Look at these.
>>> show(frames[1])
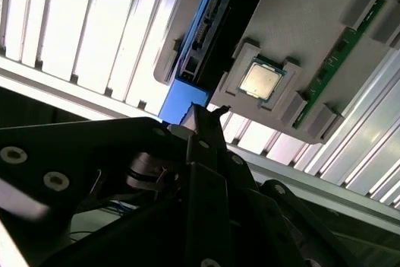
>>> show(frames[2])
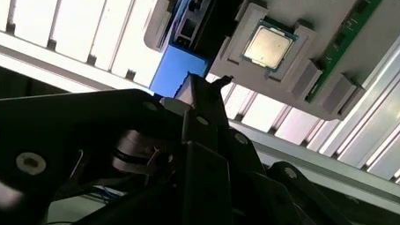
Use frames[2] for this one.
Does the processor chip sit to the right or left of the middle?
right
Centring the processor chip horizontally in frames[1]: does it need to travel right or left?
left
